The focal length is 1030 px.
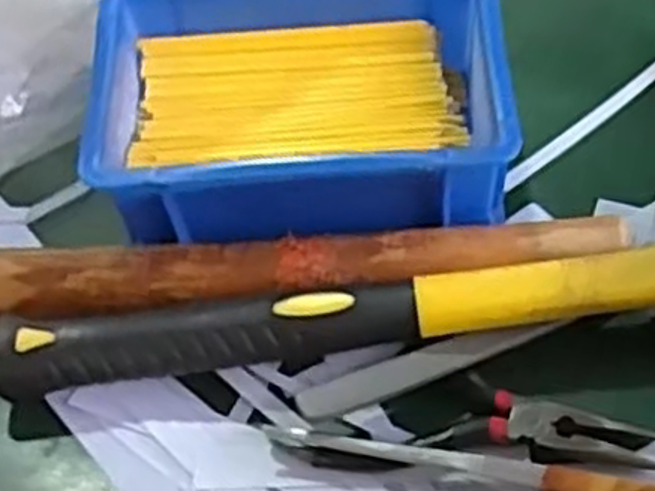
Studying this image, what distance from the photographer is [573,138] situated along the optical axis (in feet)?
1.341

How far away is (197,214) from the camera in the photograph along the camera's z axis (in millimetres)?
367

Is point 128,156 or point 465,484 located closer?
point 465,484

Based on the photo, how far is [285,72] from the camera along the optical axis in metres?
0.402

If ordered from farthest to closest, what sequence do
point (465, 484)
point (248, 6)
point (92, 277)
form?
point (248, 6)
point (92, 277)
point (465, 484)

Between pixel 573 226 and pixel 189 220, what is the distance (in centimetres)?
13.4

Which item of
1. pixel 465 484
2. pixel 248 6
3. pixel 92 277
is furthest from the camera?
pixel 248 6

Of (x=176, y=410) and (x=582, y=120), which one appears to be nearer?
(x=176, y=410)

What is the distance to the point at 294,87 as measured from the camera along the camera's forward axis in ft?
1.306

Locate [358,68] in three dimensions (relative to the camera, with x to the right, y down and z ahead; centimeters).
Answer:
(1.3, -6.8, 39.9)

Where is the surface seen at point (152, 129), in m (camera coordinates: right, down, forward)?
(-0.063, -0.042, 0.390)

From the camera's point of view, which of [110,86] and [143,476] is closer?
[143,476]

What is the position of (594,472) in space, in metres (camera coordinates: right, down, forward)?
(0.086, 0.074, 0.324)

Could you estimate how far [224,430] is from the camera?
0.350m

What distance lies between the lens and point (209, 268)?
364 millimetres

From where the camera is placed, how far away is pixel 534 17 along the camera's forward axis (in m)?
0.450

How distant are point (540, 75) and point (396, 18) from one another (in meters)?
0.069

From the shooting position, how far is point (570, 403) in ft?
1.100

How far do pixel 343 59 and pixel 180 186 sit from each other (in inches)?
3.42

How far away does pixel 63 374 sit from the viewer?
0.350 m

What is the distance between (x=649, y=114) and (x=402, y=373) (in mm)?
160

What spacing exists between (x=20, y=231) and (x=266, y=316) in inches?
4.69

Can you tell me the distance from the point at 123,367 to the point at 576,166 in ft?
0.612
